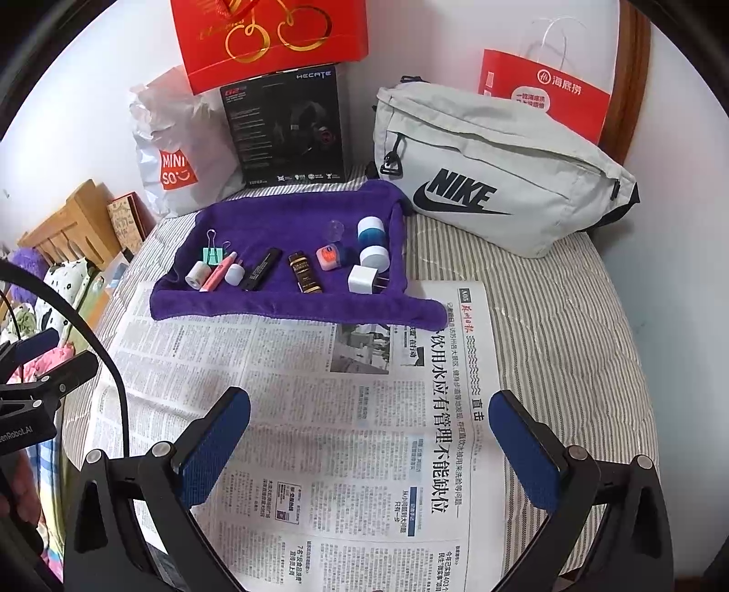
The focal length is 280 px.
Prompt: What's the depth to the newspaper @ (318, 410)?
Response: 25.8 cm

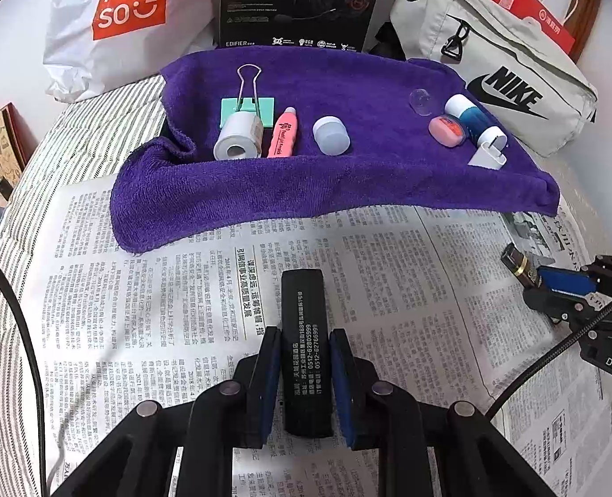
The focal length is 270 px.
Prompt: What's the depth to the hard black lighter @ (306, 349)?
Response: 11.1 cm

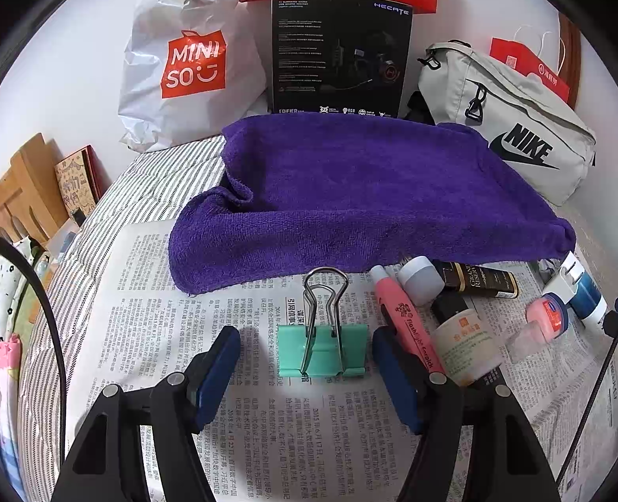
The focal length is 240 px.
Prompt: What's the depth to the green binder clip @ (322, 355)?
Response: 10.2 cm

